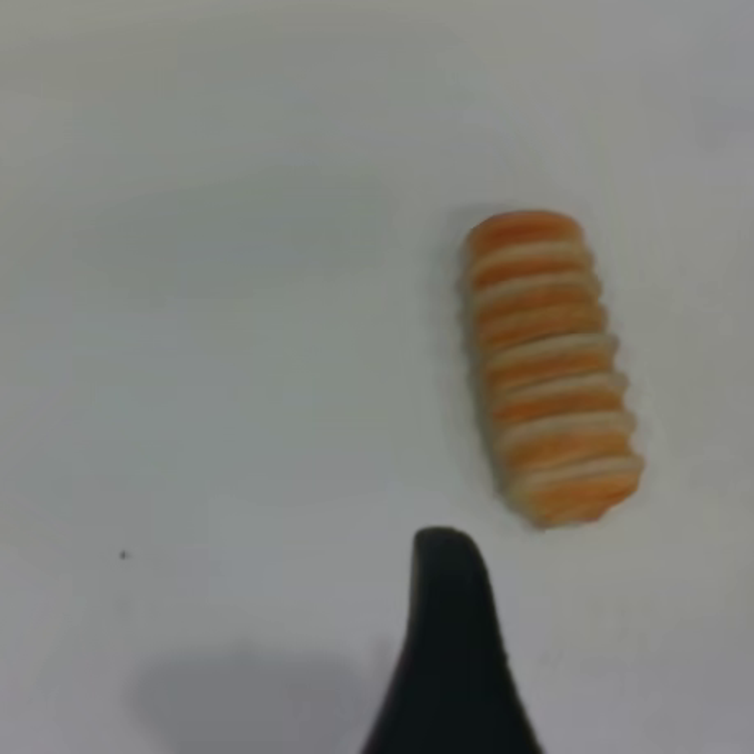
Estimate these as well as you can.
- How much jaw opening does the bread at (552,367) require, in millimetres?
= 65
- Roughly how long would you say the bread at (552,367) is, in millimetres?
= 149
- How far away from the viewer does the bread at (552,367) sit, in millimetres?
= 451
